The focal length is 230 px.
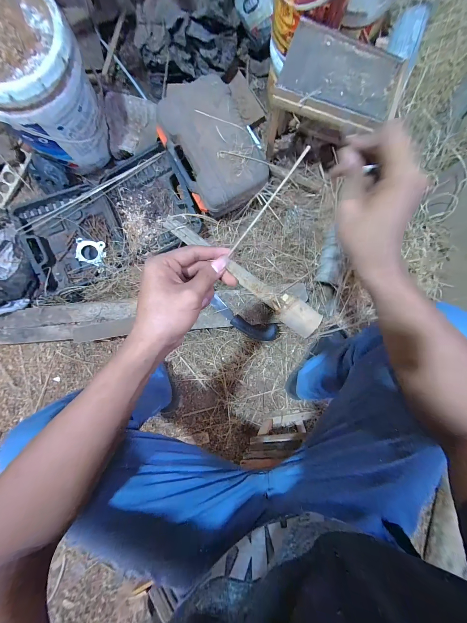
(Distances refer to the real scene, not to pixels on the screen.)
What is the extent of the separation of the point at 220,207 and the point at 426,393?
2.103 ft

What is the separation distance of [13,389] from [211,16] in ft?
4.521

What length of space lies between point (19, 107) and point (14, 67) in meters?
0.079

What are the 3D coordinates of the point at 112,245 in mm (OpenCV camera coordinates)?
(-423, -232, 794)

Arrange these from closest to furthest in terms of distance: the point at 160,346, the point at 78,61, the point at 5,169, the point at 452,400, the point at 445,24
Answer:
the point at 160,346 → the point at 452,400 → the point at 78,61 → the point at 445,24 → the point at 5,169

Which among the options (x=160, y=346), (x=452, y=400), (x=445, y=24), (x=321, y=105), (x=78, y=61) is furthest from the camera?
(x=445, y=24)

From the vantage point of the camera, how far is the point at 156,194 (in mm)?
777

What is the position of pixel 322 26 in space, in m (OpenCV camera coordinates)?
(0.202, -0.645, 0.515)

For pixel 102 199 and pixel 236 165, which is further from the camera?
pixel 102 199

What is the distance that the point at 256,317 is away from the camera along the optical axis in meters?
0.710

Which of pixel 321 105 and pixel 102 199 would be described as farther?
pixel 102 199

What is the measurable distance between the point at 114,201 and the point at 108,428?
2.638 feet

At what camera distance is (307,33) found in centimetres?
51.8

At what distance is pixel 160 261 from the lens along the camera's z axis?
0.233m

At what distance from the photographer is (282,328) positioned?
0.755 meters

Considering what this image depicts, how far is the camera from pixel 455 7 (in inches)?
24.24

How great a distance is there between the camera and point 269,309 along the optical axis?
0.705 m

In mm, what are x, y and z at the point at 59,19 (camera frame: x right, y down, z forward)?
(-392, -658, 512)

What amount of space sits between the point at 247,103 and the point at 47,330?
3.271ft

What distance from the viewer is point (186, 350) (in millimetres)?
790

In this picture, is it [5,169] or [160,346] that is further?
[5,169]

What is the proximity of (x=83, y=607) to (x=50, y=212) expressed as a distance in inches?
51.54

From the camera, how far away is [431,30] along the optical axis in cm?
64.3
